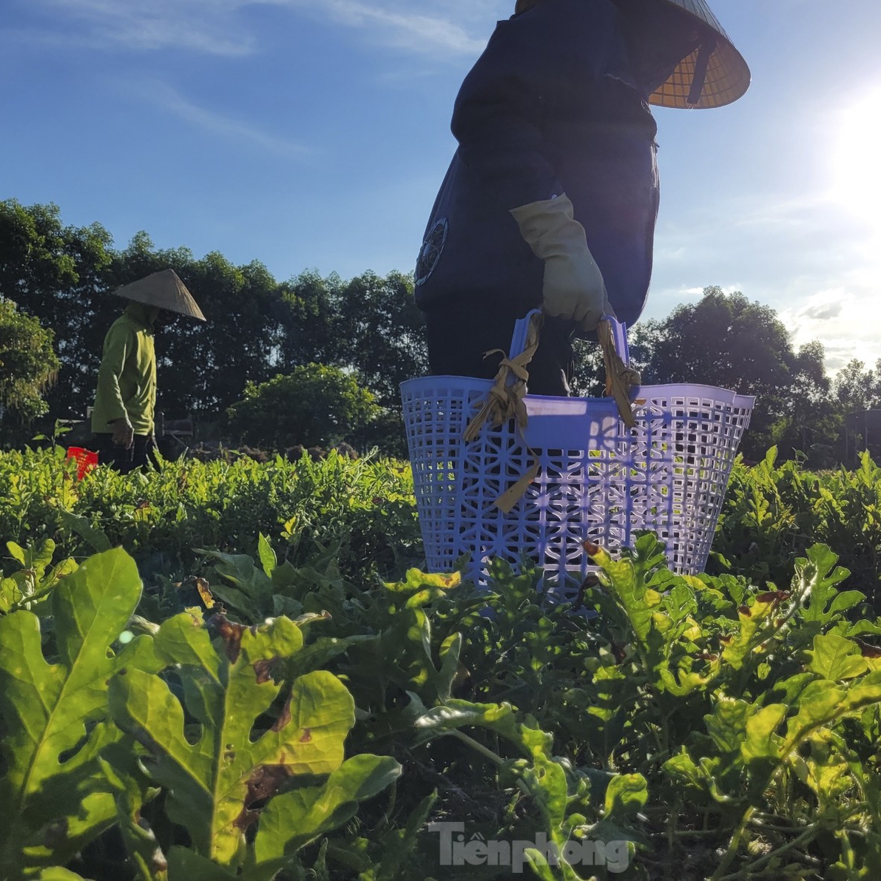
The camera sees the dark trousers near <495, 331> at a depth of six feet.
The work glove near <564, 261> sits five feet from the camera.
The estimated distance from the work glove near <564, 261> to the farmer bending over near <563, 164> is one foot.
